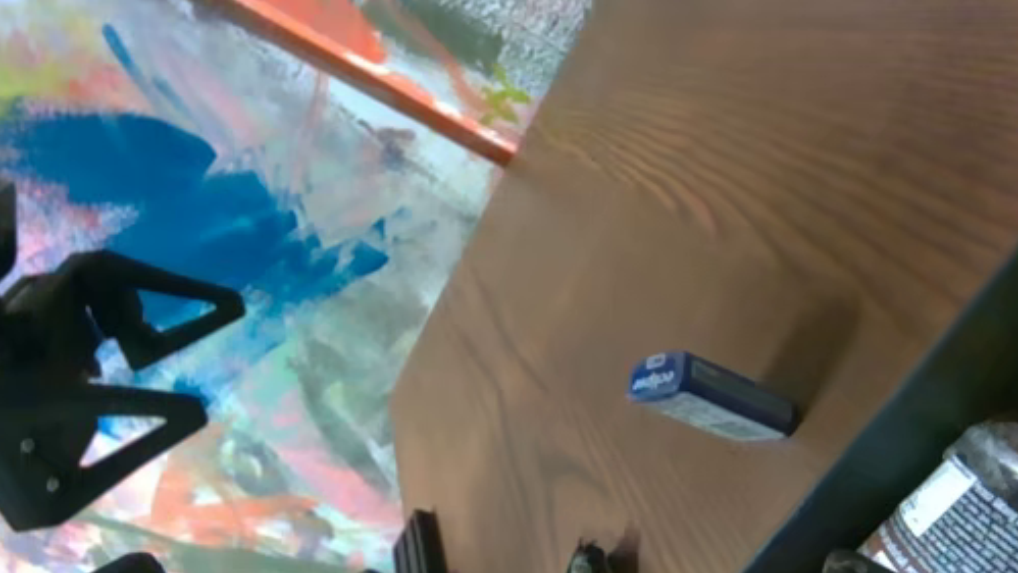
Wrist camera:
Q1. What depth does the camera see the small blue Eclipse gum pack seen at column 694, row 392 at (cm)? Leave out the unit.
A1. 30.8

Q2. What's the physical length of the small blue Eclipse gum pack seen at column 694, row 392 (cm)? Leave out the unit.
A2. 8.3

